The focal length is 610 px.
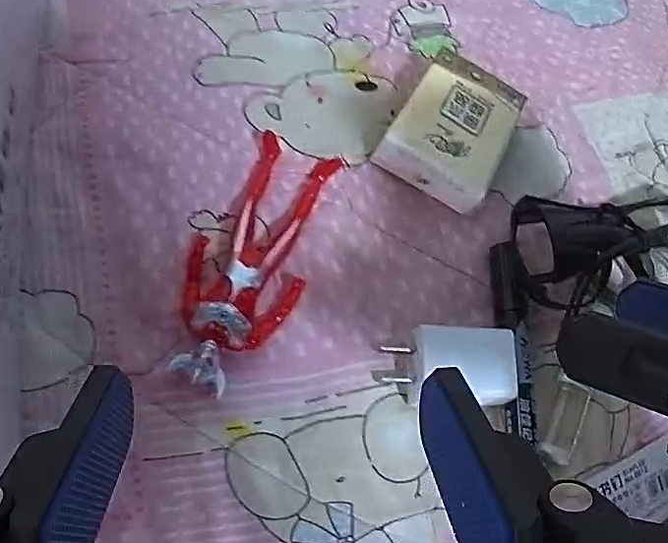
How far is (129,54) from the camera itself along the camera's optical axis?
0.933 feet

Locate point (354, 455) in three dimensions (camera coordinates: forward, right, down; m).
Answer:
(0.235, 0.009, 0.074)

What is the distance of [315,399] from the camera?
9.44 inches

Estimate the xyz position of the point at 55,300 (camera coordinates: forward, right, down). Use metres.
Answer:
(0.230, -0.114, 0.013)

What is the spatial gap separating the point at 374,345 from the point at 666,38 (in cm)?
35.1

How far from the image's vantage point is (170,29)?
295 mm

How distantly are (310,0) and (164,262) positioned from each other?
18.2 centimetres

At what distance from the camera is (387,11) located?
0.335m

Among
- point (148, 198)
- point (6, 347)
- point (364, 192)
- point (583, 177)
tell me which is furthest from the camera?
point (583, 177)

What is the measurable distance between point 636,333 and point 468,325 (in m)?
0.129

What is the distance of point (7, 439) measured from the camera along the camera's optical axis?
0.184 meters

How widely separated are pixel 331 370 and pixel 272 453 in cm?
4.2

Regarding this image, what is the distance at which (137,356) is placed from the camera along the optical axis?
230 millimetres

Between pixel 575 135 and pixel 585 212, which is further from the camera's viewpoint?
pixel 575 135

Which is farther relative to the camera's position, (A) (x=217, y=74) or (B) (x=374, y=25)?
(B) (x=374, y=25)

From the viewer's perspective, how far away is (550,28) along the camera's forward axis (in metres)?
0.365

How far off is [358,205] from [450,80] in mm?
80

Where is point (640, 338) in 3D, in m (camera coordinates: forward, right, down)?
(0.138, 0.077, 0.018)

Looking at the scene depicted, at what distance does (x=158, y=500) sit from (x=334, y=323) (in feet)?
0.334

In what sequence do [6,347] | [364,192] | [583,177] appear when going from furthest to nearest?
[583,177] > [364,192] > [6,347]

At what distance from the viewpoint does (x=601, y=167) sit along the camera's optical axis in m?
0.324

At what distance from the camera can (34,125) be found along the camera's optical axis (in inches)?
10.13

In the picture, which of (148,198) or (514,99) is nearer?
(148,198)
